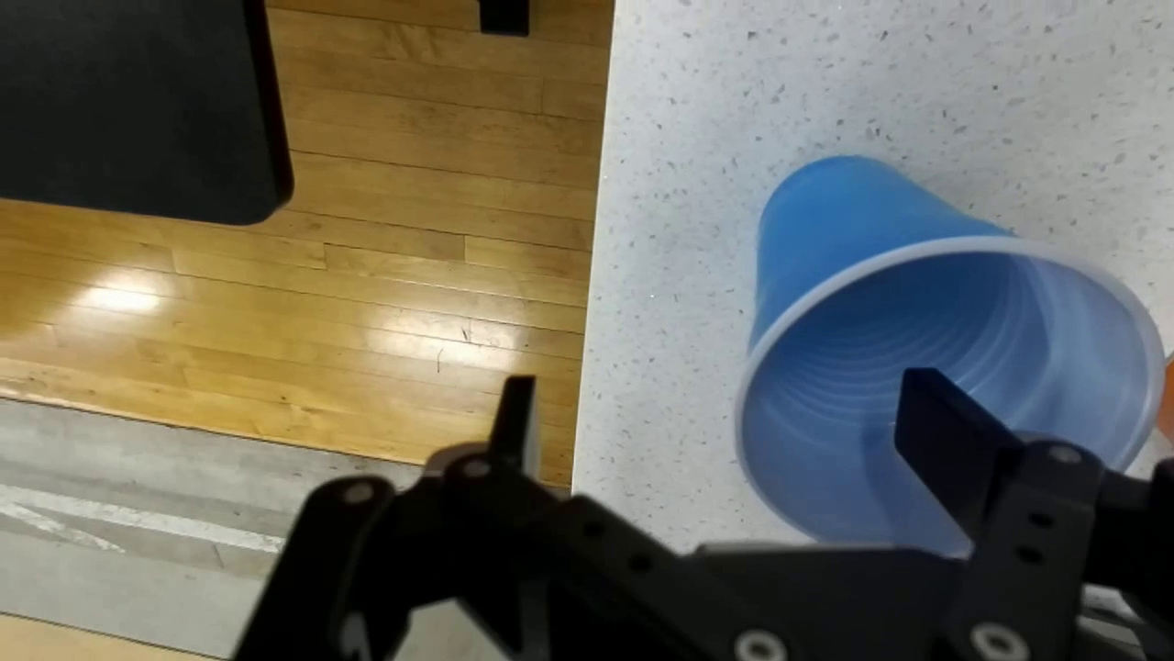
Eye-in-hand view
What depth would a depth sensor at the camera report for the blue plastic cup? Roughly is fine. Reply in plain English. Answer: Judging by eye, the blue plastic cup is 0.16 meters from the camera.
